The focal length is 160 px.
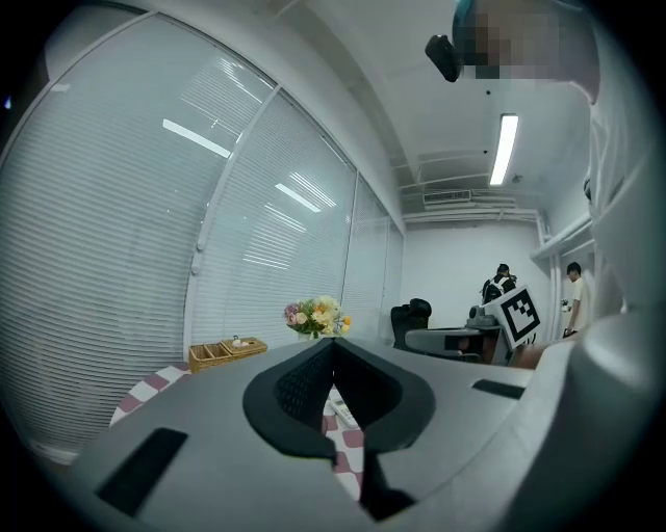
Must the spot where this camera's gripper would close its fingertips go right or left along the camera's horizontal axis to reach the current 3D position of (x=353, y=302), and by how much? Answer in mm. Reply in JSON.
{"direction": "right", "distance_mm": 196}

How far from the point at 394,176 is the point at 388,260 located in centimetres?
172.8

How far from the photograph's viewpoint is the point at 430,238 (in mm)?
3087

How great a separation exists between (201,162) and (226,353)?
30.93 inches

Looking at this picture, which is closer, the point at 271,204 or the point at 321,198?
the point at 271,204

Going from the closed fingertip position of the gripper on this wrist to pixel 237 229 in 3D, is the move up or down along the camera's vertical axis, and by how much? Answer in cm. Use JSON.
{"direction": "up", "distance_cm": 21.5}

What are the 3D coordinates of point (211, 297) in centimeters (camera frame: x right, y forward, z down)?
(-50.7, 56.0, 14.1)

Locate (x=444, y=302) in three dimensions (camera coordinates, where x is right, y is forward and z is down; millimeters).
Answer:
(2216, 2673, 765)

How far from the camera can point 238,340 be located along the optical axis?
1.845 feet

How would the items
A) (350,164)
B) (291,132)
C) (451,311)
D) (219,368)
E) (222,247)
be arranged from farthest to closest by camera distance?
(451,311) > (350,164) > (291,132) > (222,247) > (219,368)

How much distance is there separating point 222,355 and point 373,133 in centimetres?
288.5

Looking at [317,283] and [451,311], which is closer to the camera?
[317,283]

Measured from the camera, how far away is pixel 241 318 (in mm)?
666

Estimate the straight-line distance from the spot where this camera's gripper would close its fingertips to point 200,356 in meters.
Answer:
0.677

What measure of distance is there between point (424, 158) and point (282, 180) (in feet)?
8.718

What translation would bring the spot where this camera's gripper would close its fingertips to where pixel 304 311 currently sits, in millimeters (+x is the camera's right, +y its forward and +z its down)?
(-111, 449, 120)

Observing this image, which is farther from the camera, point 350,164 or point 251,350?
point 350,164

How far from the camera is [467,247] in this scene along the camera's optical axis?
2.644 metres

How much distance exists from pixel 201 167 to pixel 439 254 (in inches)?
146.34

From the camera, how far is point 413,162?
230.6 centimetres

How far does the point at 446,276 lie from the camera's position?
9.050 ft

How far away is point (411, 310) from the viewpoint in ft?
3.935

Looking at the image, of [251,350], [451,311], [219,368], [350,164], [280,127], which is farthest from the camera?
[451,311]

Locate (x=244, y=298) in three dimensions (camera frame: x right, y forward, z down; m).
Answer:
(-0.418, 0.679, 0.164)

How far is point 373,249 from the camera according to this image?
73.23 inches

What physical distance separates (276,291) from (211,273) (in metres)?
0.345

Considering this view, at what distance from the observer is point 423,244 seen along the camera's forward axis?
3144mm
